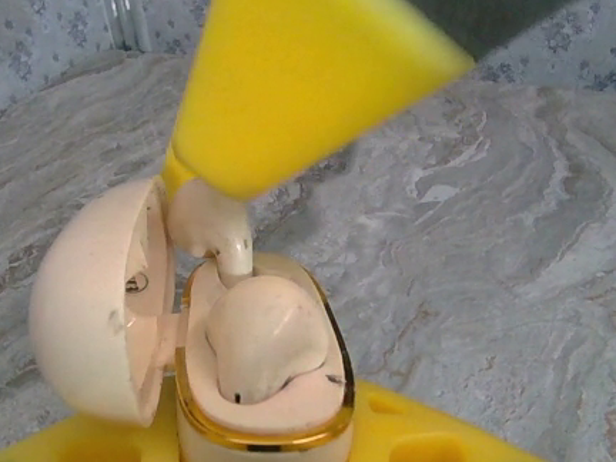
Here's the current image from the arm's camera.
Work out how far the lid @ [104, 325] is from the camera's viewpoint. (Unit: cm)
6.6
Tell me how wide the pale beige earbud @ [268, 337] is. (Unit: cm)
1.5
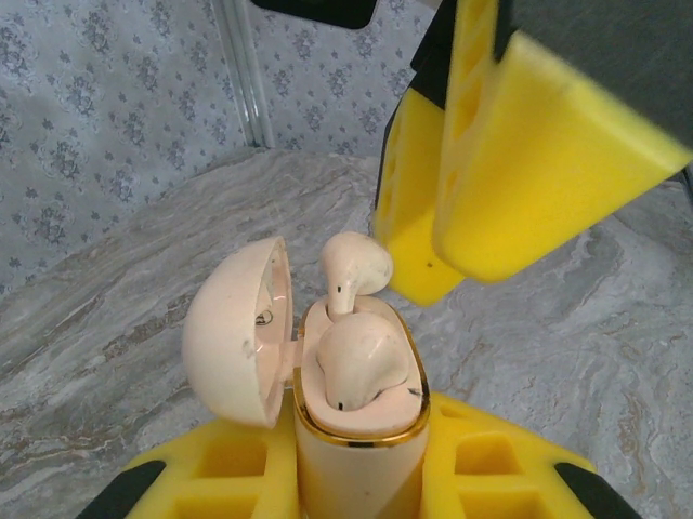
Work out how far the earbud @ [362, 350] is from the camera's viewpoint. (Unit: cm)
6.8
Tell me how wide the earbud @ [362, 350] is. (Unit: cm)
1.5
